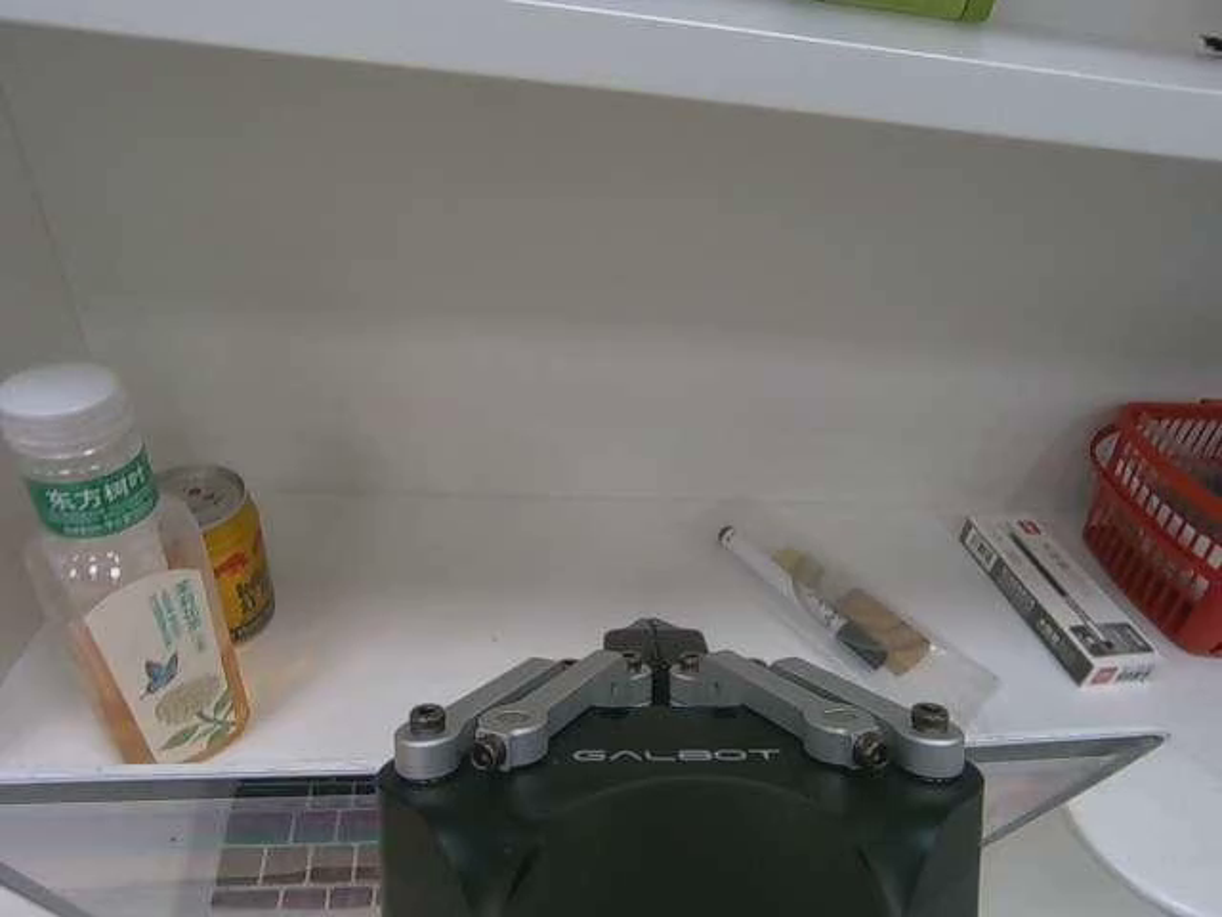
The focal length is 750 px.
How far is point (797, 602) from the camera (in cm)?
48.5
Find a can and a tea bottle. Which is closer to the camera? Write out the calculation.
Can: pixel (231, 547), depth ≈ 37.4 cm
Tea bottle: pixel (104, 554), depth ≈ 27.5 cm
Depths: 27.5 < 37.4
Closer to the camera: tea bottle
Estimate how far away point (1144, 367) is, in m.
0.54
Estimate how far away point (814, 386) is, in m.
0.52
